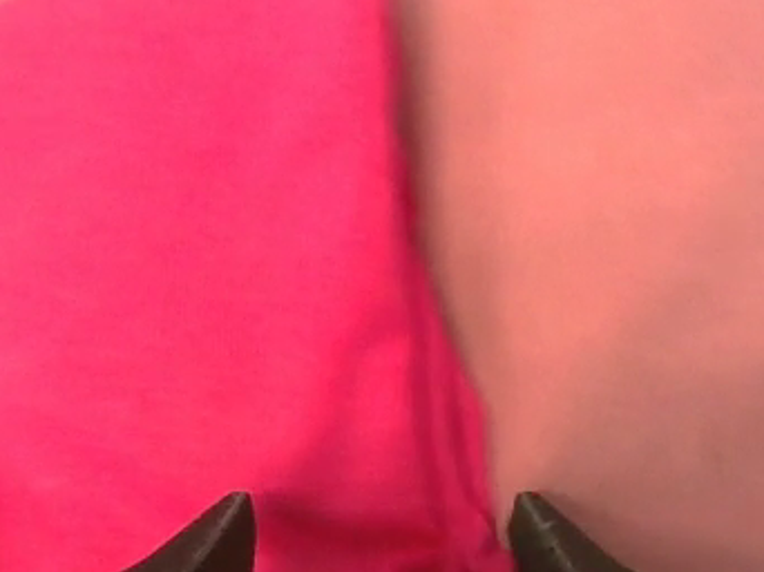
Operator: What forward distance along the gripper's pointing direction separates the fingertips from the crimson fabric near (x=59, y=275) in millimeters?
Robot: 36
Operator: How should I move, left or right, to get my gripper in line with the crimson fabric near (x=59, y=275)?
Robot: left
